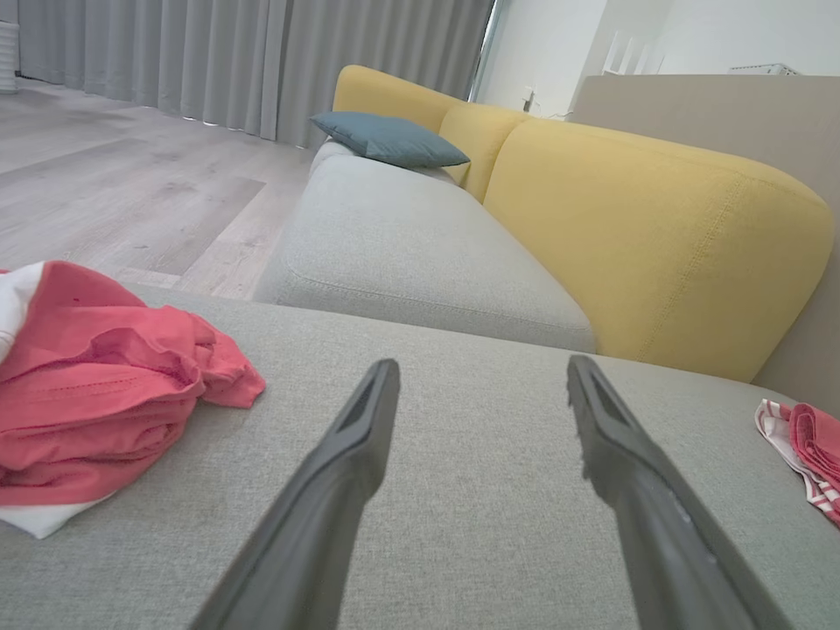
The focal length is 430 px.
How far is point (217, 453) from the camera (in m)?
0.243
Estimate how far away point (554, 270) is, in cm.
103.1
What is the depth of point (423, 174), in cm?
154.4
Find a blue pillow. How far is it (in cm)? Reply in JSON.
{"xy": [388, 140], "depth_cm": 156.8}
